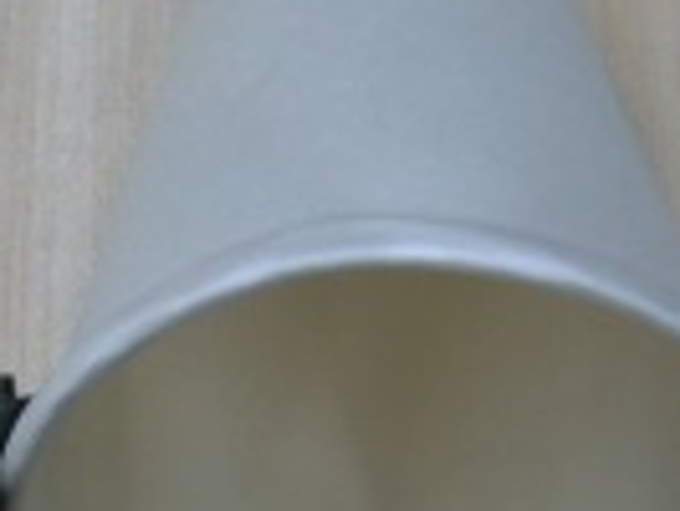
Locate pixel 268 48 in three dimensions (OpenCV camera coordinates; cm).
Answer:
(-0.6, -1.7, 9.3)

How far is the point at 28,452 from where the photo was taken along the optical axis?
0.252 ft

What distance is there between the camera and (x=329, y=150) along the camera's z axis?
7.6cm

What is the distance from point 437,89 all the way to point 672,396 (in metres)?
0.028

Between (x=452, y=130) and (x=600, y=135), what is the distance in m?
0.017

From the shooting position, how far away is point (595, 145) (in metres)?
0.086

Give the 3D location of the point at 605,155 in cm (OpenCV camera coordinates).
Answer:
(2.0, -0.7, 8.6)

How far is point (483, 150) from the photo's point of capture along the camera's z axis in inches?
3.05

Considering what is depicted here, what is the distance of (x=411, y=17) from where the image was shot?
9.3 centimetres

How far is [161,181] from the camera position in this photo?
8.6cm

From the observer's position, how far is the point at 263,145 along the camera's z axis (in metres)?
0.080

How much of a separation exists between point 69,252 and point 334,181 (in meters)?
0.136

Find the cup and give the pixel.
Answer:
(401, 390)

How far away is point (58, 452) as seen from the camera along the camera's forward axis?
8.1cm
